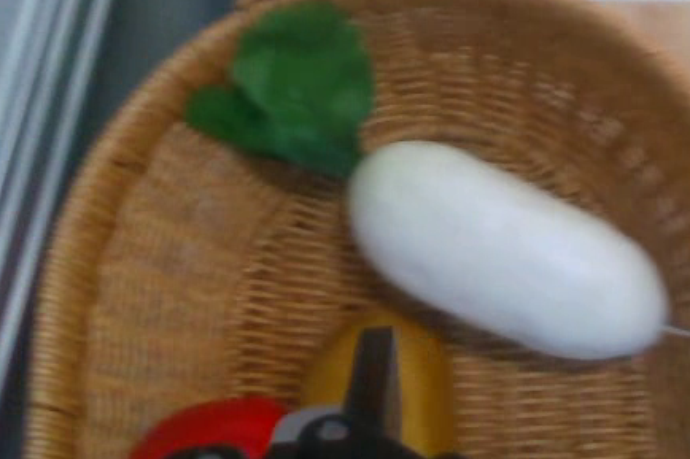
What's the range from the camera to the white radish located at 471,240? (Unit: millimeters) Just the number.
347

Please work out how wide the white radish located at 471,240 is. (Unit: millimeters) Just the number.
56

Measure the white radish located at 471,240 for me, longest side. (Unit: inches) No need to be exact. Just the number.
5

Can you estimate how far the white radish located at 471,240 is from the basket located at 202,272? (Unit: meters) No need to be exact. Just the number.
0.13

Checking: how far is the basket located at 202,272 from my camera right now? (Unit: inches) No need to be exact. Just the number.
16

